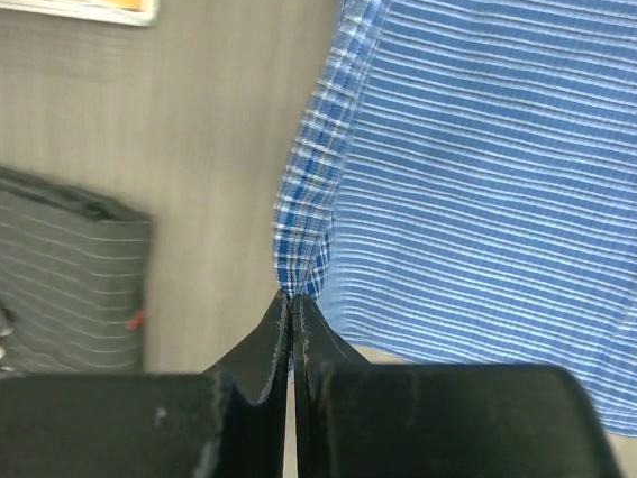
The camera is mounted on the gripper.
Can you estimate how far the surface at (x=385, y=5) is from the surface at (x=610, y=51) (cm)? Round it. Return JSON.
=> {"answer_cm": 11}
How far apart are the surface at (x=328, y=27) and the surface at (x=446, y=137) in real space, point to point (cm)? Round it. Return JSON.
=> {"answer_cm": 9}
Give me the depth of the surface at (x=610, y=51). In cm, please. Round it. Return JSON.
=> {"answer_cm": 21}
For this image, determine the depth of the surface at (x=328, y=27). In cm, please. Round it. Return JSON.
=> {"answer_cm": 24}
Determine whether the surface at (x=385, y=5) is positioned at a distance of less than 9 centimetres from the camera. Return JSON.
=> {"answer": false}
Checking: how far is the surface at (x=446, y=137) from my camera right now (cm)? Round it. Return JSON.
=> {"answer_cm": 23}
